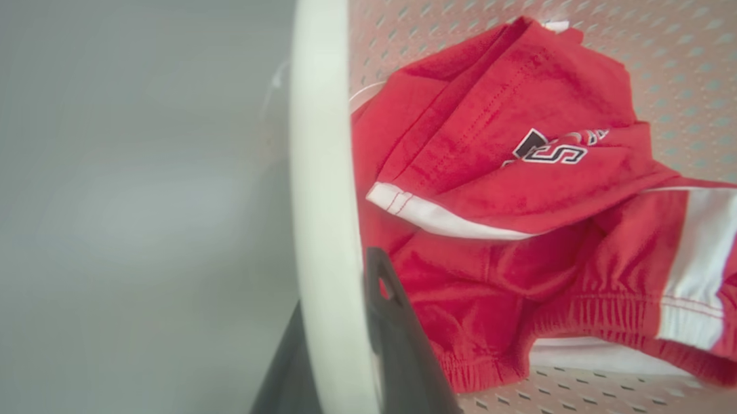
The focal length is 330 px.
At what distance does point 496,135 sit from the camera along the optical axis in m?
0.188

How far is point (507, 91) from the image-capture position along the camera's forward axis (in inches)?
7.55

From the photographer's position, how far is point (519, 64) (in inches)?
7.61

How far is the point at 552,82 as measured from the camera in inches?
7.79

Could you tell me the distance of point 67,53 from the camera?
229 millimetres

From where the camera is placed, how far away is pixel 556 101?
7.84 inches

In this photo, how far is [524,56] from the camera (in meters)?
0.192
